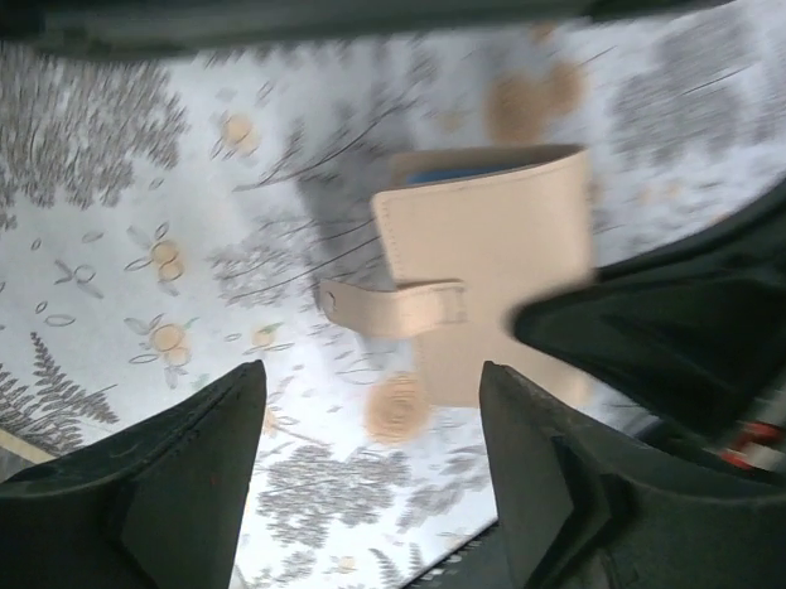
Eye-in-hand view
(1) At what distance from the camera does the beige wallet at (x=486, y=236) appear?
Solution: 195 mm
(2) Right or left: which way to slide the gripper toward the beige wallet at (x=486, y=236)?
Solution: right
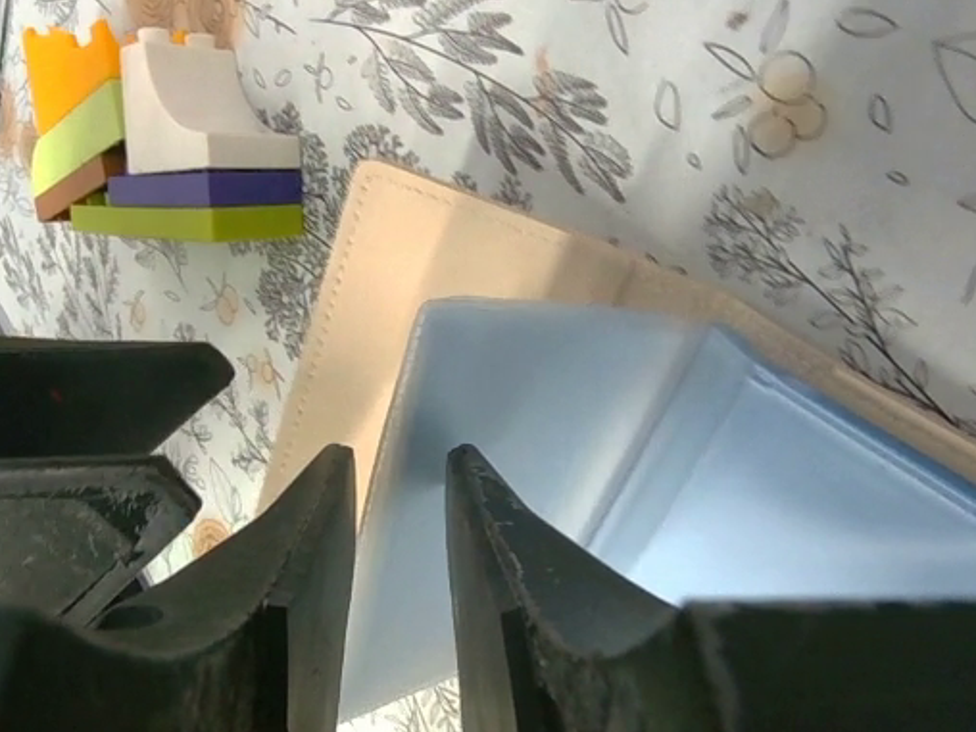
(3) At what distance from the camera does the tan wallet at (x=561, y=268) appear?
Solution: 182 mm
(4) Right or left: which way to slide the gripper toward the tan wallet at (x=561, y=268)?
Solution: right
